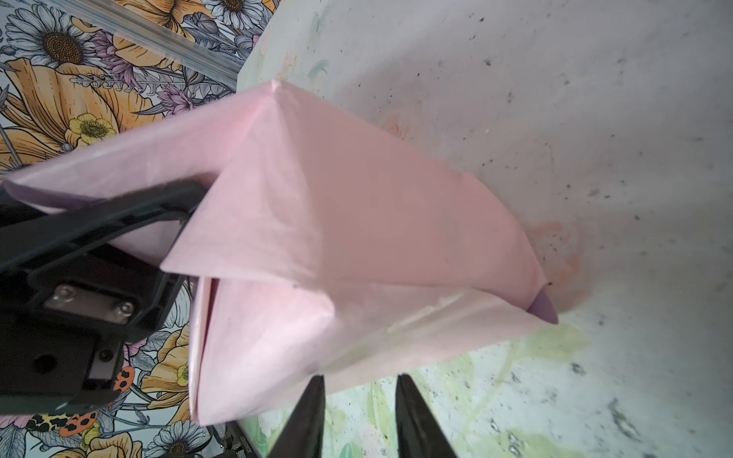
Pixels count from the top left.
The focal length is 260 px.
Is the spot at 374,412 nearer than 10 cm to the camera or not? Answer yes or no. no
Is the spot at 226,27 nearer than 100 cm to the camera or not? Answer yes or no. yes
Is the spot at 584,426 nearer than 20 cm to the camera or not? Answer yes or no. yes
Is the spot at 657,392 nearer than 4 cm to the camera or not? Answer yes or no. no
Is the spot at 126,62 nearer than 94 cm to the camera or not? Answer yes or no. yes
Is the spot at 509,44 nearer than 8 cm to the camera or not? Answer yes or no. no
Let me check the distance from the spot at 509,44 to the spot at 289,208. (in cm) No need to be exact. 18
